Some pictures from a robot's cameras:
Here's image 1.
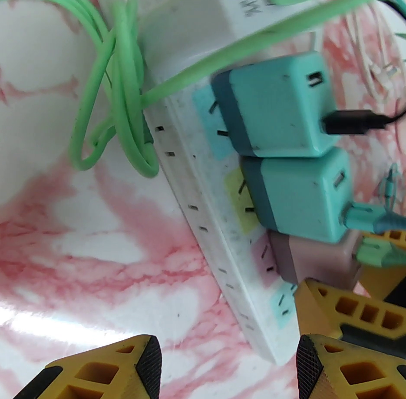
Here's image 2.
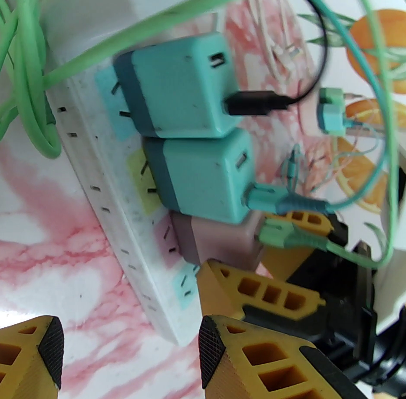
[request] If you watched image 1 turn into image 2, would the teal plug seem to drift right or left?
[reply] left
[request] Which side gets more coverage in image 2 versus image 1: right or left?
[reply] right
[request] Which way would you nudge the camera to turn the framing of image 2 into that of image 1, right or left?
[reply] left
